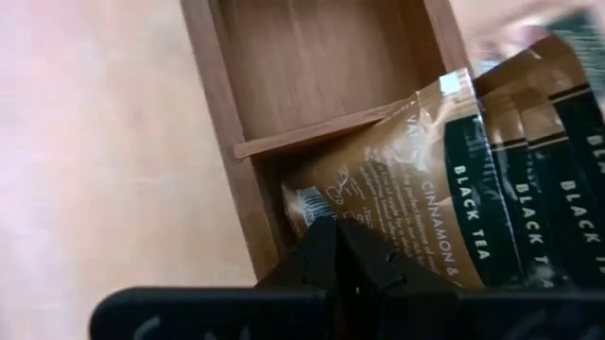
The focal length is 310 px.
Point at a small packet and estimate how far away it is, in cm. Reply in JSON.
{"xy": [404, 178], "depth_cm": 8.3}
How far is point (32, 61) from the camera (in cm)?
12.4
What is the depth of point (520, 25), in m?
0.136
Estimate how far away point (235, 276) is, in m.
0.130
